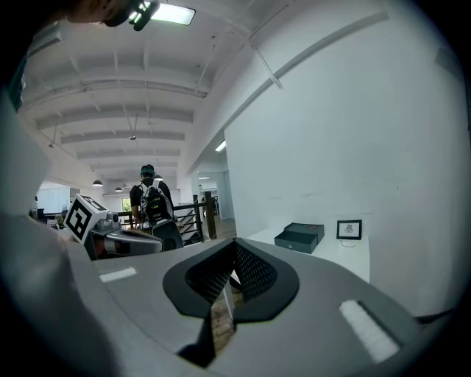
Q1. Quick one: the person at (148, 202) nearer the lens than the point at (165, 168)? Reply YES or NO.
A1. YES

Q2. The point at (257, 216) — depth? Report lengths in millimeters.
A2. about 1092 millimeters

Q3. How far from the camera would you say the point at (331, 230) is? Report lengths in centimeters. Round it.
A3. about 54 centimeters

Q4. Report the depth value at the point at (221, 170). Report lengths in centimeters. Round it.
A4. about 435 centimeters

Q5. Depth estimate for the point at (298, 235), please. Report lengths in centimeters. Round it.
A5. about 62 centimeters

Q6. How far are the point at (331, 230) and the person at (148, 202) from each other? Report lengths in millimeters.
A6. about 1557 millimeters

